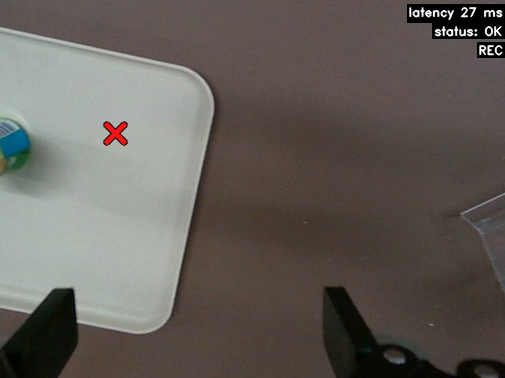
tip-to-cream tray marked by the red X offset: left by 9cm, up by 4cm, forward by 23cm
